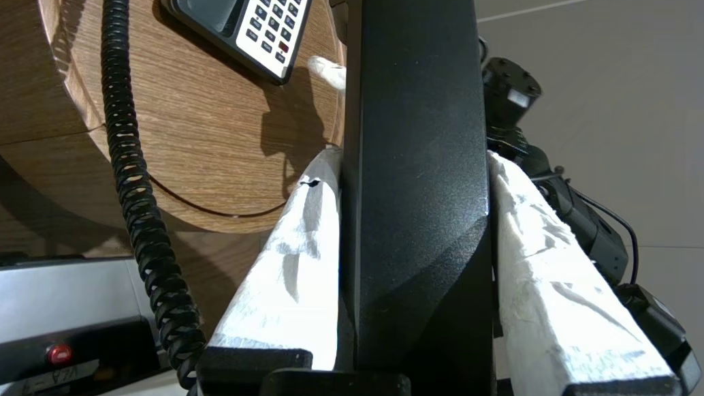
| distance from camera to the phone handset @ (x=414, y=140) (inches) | 4.0 |
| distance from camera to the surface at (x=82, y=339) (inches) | 25.7 |
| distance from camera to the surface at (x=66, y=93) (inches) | 12.7 |
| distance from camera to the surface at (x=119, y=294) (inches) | 27.7 |
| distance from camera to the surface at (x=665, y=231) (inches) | 27.9 |
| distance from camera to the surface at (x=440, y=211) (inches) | 3.9 |
